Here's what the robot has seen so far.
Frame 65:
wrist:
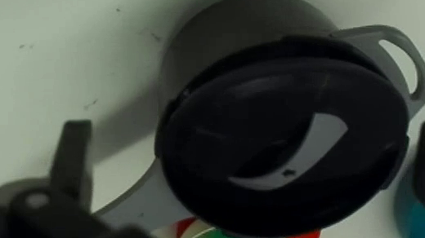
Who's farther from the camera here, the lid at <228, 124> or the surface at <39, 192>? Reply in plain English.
The lid at <228, 124> is the farther one.
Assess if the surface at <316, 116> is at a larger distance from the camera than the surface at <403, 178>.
No.
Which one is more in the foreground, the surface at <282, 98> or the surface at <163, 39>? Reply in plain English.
That would be the surface at <282, 98>.
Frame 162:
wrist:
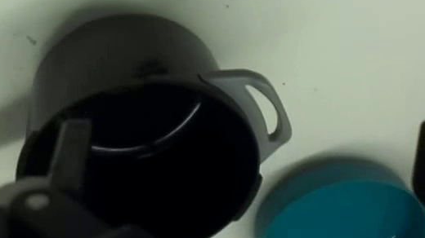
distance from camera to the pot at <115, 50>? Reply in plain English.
About 11.3 in from the camera.
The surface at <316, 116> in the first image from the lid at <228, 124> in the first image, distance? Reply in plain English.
I'd say 1.5 in.
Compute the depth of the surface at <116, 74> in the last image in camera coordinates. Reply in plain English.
The surface at <116, 74> in the last image sits about 10.4 in away.
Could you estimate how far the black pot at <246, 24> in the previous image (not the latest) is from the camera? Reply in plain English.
I'd estimate 11.6 in.
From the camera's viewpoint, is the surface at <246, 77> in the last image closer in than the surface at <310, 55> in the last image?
Yes.
